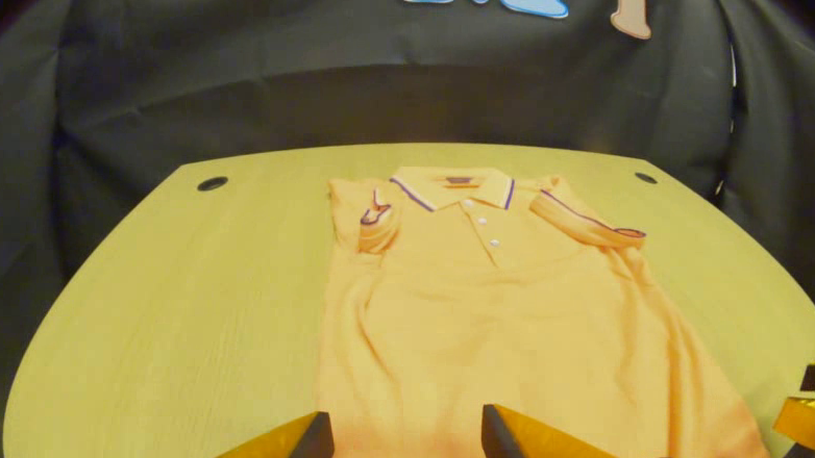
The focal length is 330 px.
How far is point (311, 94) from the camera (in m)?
0.593
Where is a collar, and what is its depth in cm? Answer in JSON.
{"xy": [419, 181], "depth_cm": 46.3}
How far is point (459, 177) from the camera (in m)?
0.478
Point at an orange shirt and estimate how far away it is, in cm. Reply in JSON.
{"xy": [498, 306], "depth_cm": 27.3}
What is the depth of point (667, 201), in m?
0.478
